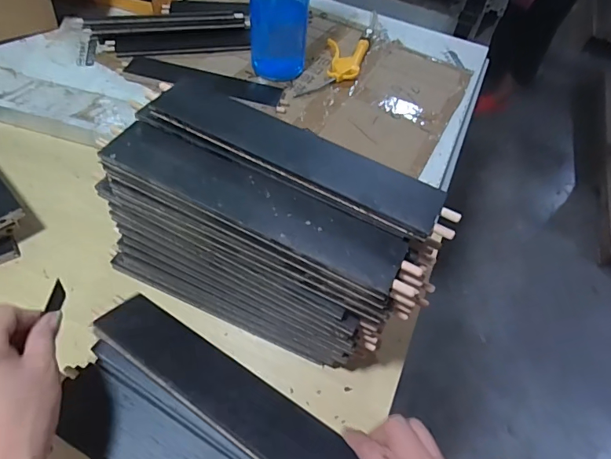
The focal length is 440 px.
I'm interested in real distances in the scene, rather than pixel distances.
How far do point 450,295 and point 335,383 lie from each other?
108.1cm

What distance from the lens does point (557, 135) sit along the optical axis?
190.8 cm

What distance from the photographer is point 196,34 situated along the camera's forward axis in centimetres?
86.4

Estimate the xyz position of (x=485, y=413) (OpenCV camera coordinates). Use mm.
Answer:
(541, 553, 1319)

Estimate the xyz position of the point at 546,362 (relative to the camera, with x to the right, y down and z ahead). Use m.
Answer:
(0.806, 0.446, 1.470)

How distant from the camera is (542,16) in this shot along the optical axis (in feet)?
5.591

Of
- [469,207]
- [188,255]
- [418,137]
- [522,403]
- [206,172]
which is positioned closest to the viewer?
[206,172]

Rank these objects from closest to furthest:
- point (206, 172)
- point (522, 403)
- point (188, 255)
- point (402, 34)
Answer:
point (206, 172), point (188, 255), point (402, 34), point (522, 403)

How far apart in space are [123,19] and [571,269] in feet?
5.613

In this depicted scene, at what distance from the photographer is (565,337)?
153.2 centimetres

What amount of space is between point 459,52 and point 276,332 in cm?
75.8

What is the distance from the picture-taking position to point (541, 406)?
1.379 metres

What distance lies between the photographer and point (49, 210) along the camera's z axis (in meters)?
0.602

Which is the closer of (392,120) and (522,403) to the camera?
(392,120)

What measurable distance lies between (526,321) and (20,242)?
59.84 inches

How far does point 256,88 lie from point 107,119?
0.256 meters

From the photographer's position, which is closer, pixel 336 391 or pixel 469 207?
pixel 336 391

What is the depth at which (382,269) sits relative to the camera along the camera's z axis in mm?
351

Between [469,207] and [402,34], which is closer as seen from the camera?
[402,34]

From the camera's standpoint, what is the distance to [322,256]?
1.159 ft

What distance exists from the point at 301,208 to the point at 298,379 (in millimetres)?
219

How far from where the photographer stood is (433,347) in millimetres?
1340

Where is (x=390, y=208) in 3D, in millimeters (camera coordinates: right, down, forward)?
(72, -18, 370)
